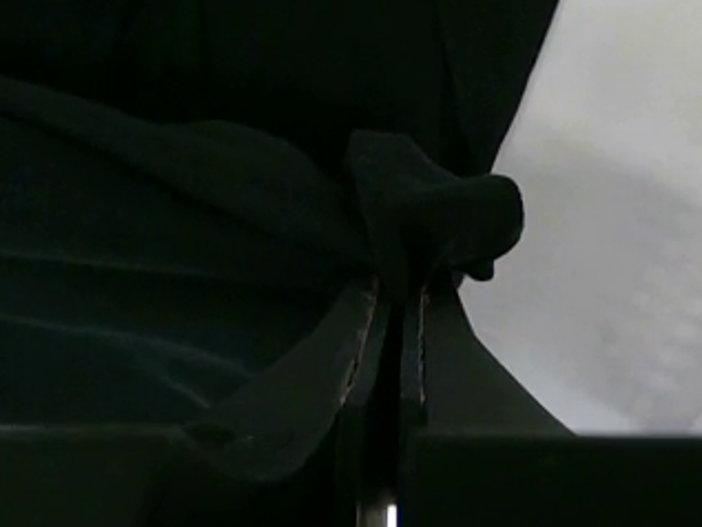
Prompt: Range to the spot at 492,151?
Response: Approx. 28 cm.

Prompt: What is the Euclidean distance between the spot at 253,74 and the spot at 663,91?
Response: Approx. 14 cm.

Prompt: What's the depth of the spot at 335,410 in this frame?
Response: Approx. 9 cm.

Prompt: distance from camera to the spot at 599,122?
Response: Approx. 29 cm.

Prompt: Is the spot at 288,410 more remote from the camera than the spot at 253,74? Reply YES or NO.
Response: NO.

Prompt: How far into the scene is the spot at 663,91, counting from the camera?
Response: Approx. 28 cm.

Prompt: Could you estimate how far the spot at 565,286 is from the camera?
Response: Approx. 30 cm.

Prompt: Distance of the spot at 335,410 relative to the spot at 599,122?
Response: Approx. 23 cm.

